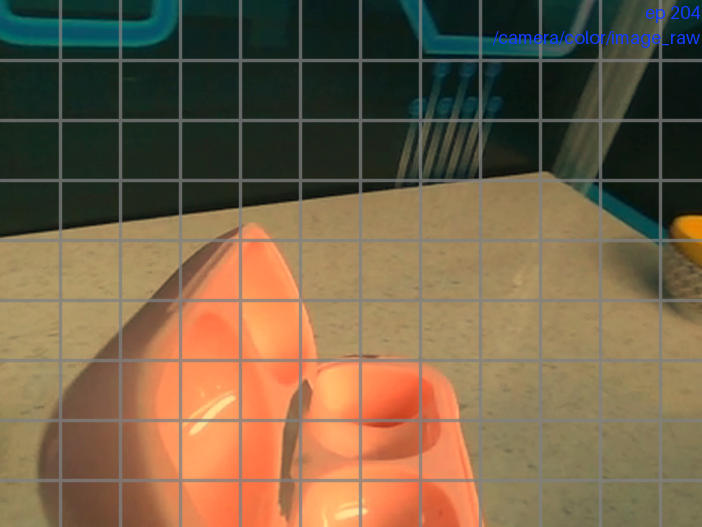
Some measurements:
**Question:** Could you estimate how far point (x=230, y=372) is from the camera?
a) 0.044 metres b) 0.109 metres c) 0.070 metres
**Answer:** c)

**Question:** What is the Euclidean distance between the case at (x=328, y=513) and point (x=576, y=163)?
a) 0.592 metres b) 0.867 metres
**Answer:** b)

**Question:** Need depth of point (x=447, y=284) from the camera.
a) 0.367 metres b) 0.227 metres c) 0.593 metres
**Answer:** c)

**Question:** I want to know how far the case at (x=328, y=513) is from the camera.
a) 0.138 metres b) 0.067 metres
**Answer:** b)

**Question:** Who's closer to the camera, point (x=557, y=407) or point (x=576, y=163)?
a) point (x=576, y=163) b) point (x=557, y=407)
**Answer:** b)

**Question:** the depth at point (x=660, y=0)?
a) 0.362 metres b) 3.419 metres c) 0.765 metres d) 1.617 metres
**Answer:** c)

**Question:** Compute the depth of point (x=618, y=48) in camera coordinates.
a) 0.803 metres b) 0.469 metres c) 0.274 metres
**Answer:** a)

